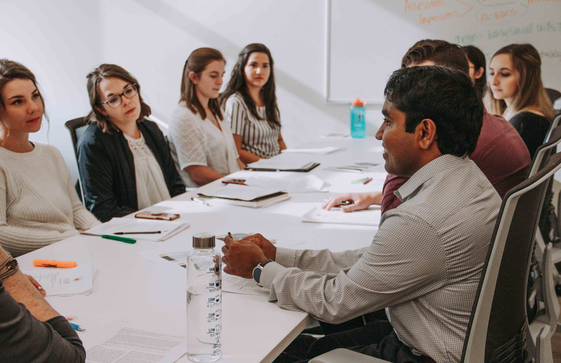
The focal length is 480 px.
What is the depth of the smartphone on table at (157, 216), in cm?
173.0
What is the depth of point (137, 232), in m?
1.556
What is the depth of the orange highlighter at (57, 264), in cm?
128.0
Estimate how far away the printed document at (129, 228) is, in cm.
160.4
